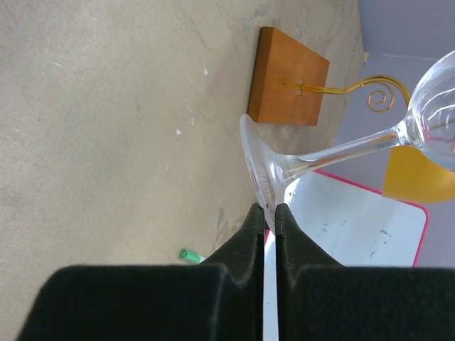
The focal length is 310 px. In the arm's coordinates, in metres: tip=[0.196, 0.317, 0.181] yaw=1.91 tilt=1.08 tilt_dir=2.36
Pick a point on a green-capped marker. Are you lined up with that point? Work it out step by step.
Green-capped marker: at (188, 256)
Going straight down, the gripper lands at: (70, 138)
Error right in the picture ≈ 0.084 m
Error up in the picture ≈ -0.183 m
Picture right, in the arm's axes = (cos(yaw), sin(yaw)) = (cos(1.91), sin(1.91)) = (-0.333, 0.943)
Picture up, in the arm's axes = (-sin(yaw), cos(yaw)) = (-0.943, -0.333)
Move = error right × picture right + error up × picture up = 0.084 × (-0.333, 0.943) + (-0.183) × (-0.943, -0.333) = (0.145, 0.140) m
New position = tip + move = (0.196, 0.317) + (0.145, 0.140) = (0.341, 0.457) m
Distance to move = √(0.145² + 0.140²) = 0.202 m
Lined up (within 0.02 m)? 0.202 ≥ 0.02, so no
